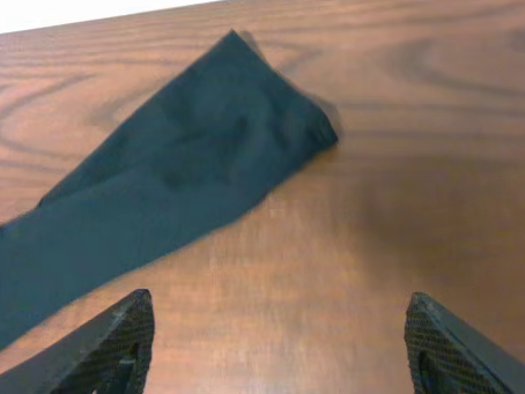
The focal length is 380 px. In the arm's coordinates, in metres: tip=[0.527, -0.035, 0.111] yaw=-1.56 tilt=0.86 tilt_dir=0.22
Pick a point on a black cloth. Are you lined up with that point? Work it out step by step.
Black cloth: pixel (228, 129)
Spot straight below the gripper: (330, 334)
Offset right in the picture ≈ -0.064 m
Offset up in the picture ≈ 0.131 m
Picture right, in the arm's axes = (cos(yaw), sin(yaw)) = (cos(-1.56), sin(-1.56)) = (0.011, -1.000)
Picture up, in the arm's axes = (-sin(yaw), cos(yaw)) = (1.000, 0.011)
Move = offset right × picture right + offset up × picture up = -0.064 × (0.011, -1.000) + 0.131 × (1.000, 0.011) = (0.130, 0.065) m
Target = tip + move = (0.527, -0.035) + (0.130, 0.065) = (0.657, 0.030) m
Distance to move = √(0.130² + 0.065²) = 0.145 m
Lined up (within 0.02 m)? 0.145 ≥ 0.02, so no
